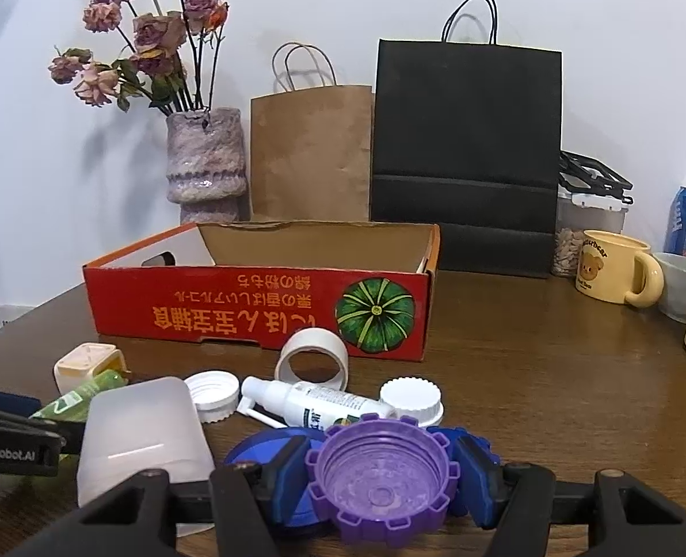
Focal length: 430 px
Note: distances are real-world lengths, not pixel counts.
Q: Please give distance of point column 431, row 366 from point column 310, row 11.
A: 628 mm
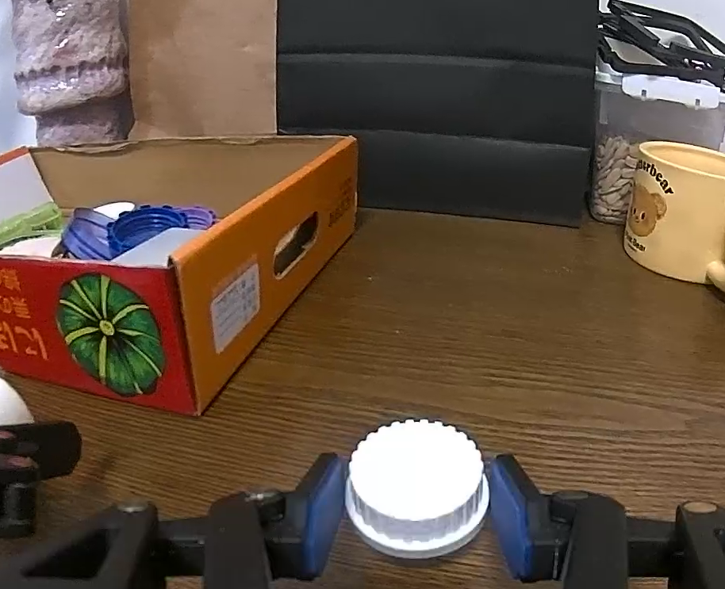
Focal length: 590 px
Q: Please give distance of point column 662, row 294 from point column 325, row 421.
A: 227 mm
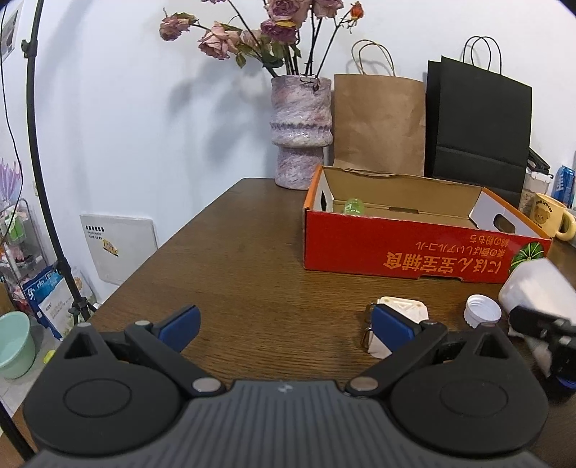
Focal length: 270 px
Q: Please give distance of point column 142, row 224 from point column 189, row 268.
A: 652 mm
